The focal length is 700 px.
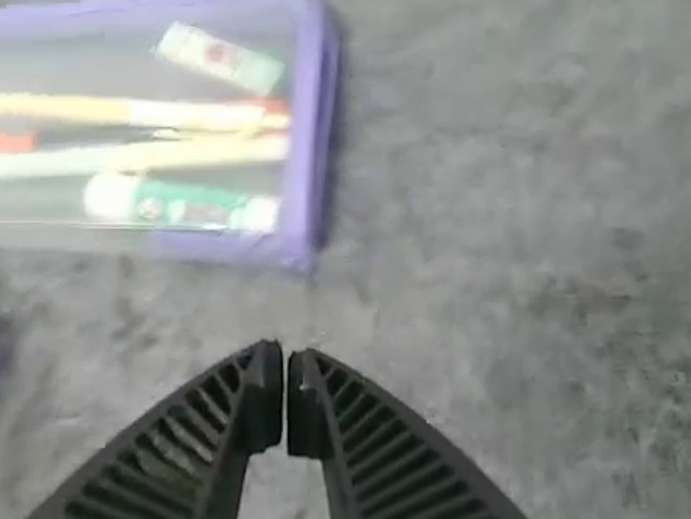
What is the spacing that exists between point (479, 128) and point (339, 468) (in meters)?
0.217

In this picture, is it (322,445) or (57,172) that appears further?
(57,172)

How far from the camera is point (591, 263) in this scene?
26.3 cm

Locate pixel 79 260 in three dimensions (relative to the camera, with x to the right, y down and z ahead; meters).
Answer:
(-0.111, 0.000, 0.292)

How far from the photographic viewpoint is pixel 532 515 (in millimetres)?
237

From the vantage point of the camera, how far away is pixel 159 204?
29.3cm

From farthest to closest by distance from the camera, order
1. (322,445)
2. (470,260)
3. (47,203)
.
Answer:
(47,203)
(470,260)
(322,445)

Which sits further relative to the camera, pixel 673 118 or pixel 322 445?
pixel 673 118

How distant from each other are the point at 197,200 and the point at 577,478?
0.582 ft

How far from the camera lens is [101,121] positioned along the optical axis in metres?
0.315

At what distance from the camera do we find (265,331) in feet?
0.890

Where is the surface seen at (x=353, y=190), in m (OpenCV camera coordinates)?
(0.003, -0.028, 0.287)

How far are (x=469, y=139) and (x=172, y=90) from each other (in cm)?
13.6

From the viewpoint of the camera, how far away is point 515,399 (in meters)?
0.250

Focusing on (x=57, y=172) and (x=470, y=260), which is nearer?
(x=470, y=260)

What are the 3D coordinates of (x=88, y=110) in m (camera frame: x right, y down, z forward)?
(-0.117, -0.068, 0.318)

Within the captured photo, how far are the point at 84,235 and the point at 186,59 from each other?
0.307ft

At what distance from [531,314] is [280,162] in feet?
0.386

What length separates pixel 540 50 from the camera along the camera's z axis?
0.297m

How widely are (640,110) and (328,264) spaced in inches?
5.51

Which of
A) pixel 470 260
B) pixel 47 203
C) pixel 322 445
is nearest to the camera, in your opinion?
pixel 322 445

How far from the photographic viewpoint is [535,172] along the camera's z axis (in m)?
0.278

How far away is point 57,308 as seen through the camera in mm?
286
